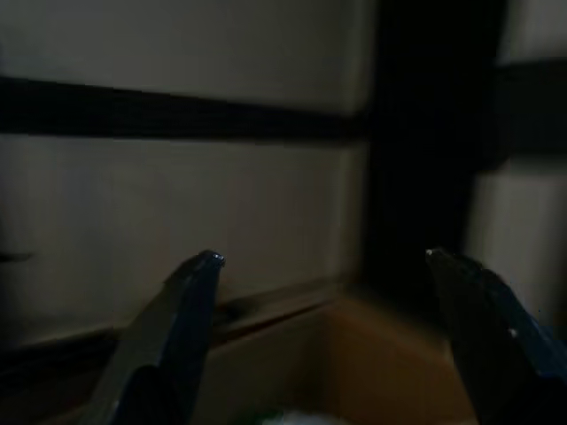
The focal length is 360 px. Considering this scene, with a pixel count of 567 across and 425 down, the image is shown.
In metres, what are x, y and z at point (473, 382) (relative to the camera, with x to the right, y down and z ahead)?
(0.042, 0.038, 0.081)

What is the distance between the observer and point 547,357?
6.3cm

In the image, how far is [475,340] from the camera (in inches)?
3.14

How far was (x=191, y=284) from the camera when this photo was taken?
3.21 inches

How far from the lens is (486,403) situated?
0.08 meters

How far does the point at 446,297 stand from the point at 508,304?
0.02 m

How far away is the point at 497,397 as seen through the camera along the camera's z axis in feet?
0.24

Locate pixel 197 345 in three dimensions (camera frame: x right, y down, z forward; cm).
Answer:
(-2.0, 3.0, 8.1)

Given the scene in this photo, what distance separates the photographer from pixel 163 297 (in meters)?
0.08

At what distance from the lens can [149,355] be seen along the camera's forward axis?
6.5 cm

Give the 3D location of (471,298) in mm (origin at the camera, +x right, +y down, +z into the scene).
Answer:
(42, 20, 82)

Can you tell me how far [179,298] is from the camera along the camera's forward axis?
78 mm

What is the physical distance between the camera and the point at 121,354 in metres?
0.07
